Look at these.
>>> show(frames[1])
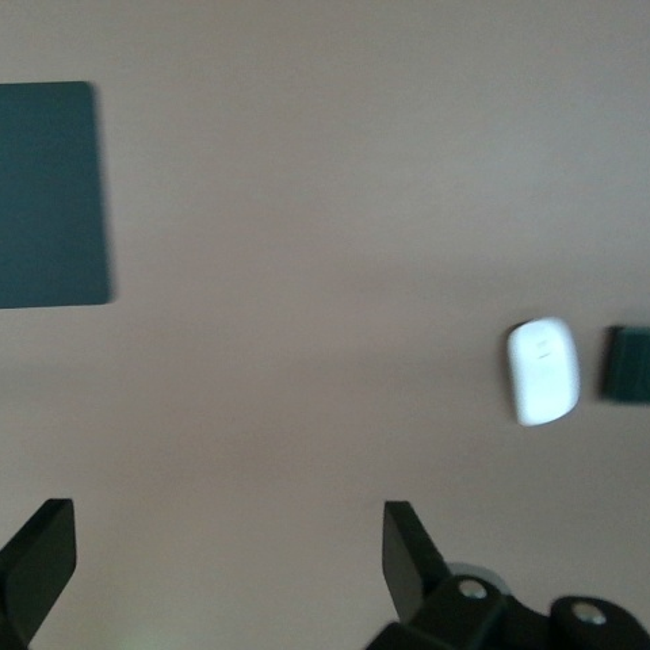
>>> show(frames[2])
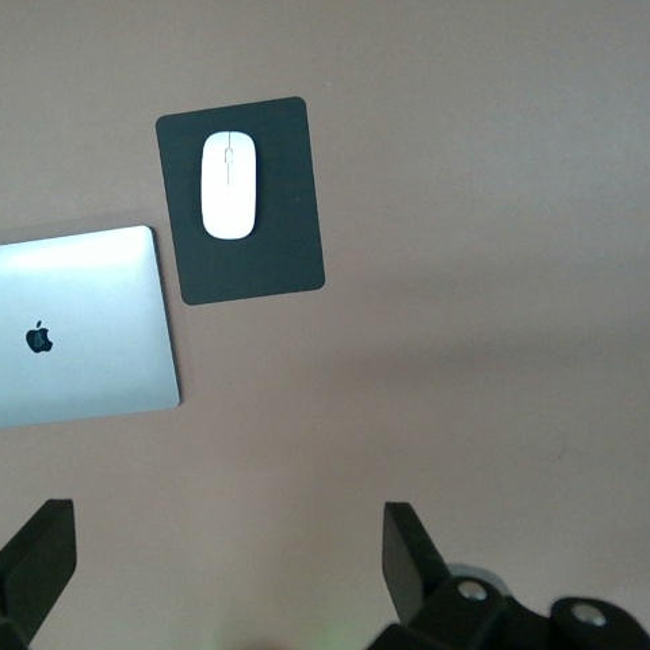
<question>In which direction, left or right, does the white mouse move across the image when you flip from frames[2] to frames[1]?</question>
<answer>Right.</answer>
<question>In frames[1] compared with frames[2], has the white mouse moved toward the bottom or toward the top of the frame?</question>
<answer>Toward the bottom.</answer>
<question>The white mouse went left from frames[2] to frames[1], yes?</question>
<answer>No.</answer>
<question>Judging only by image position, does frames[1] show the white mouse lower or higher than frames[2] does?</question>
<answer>Lower.</answer>
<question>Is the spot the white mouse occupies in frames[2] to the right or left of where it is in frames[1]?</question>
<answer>Left.</answer>
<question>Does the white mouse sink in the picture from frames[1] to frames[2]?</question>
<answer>No.</answer>
